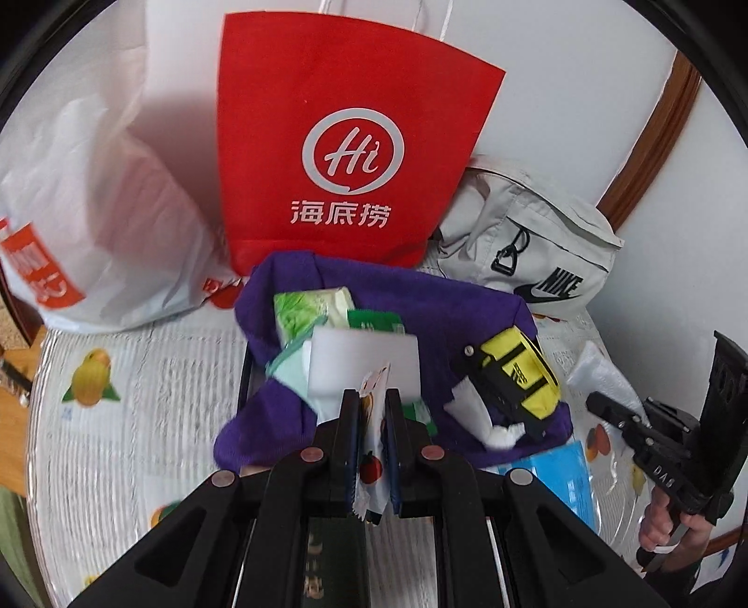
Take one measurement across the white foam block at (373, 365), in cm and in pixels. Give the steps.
Physical span ≈ 8.0 cm
Edge pixels: (310, 361), (419, 368)
Span in the image = sqrt((419 - 310)^2 + (368 - 361)^2) = 109 px
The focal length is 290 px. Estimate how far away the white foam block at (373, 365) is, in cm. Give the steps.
Distance = focal length * physical span / span in the image = 290 * 8.0 / 109 = 21.3 cm
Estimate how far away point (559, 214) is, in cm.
28.1
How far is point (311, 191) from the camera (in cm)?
23.3
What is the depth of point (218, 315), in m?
0.269
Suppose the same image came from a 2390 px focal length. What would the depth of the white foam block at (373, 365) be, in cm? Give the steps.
Distance = focal length * physical span / span in the image = 2390 * 8.0 / 109 = 175.4 cm
